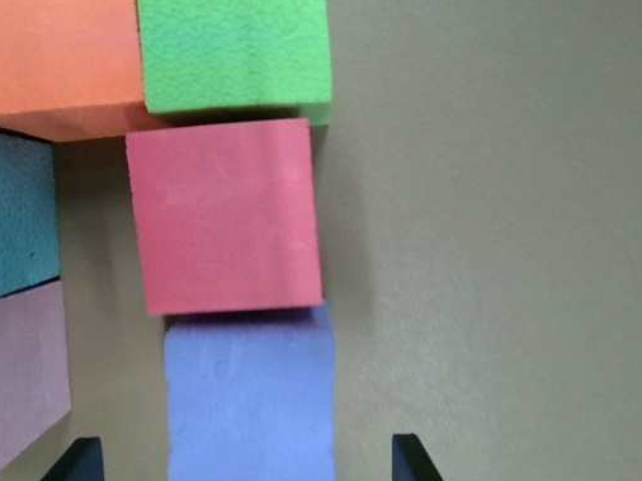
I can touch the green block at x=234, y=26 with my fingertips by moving zero inches left, five inches up and zero inches back.
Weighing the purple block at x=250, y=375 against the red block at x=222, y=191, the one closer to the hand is the purple block.
